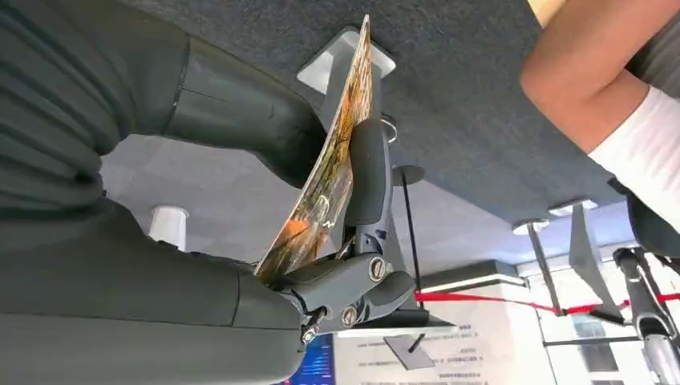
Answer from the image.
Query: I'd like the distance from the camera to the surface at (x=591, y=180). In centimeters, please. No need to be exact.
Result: Looks like 268 centimeters.
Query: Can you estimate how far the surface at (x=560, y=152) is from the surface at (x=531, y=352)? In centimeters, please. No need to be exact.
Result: Looks like 345 centimeters.
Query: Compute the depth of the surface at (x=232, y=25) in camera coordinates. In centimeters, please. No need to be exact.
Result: About 124 centimeters from the camera.
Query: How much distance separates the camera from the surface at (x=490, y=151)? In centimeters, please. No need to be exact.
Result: Depth: 219 centimeters.
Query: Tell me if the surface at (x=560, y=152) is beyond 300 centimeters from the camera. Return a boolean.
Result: False
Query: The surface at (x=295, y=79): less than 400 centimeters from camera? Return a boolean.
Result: True
